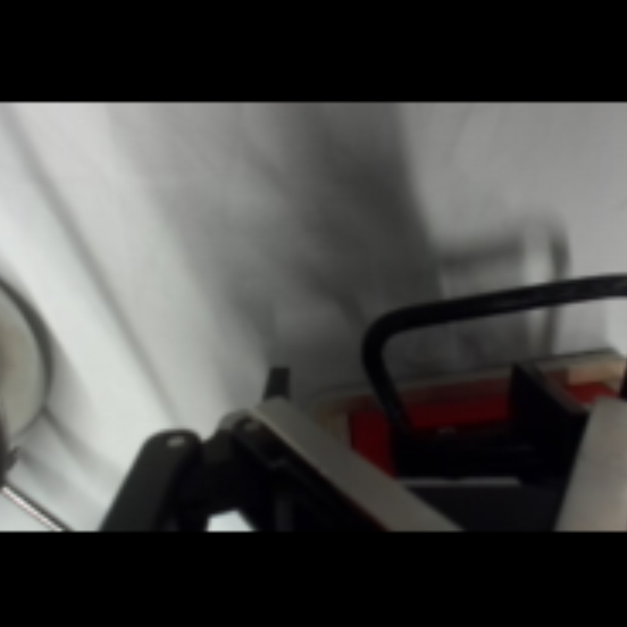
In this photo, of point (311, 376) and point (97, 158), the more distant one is point (311, 376).
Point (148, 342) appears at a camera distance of 199 mm.
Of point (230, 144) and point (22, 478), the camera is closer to point (230, 144).
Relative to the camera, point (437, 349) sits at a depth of 200 mm.
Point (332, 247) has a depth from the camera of 184 mm.
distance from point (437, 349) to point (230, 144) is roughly 132 mm
